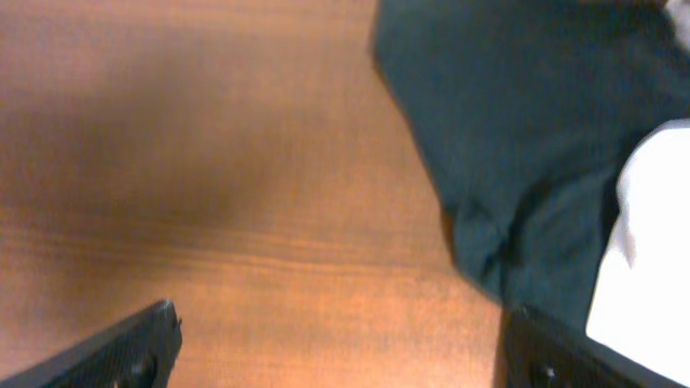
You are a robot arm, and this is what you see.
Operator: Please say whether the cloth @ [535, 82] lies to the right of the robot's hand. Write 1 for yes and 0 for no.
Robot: 1
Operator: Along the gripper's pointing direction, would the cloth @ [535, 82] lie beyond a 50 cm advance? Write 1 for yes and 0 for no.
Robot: 0
